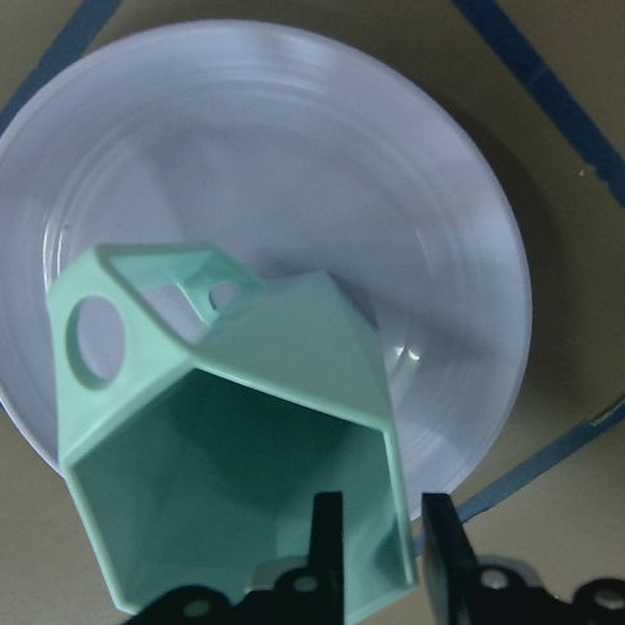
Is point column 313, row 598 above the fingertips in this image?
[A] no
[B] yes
[A]
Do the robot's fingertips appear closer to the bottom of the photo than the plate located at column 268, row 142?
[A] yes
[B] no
[A]
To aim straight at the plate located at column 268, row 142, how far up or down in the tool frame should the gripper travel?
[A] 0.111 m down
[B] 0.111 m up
[B]
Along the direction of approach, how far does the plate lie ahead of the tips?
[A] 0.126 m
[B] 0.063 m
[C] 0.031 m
[B]
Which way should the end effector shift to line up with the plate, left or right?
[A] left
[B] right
[A]
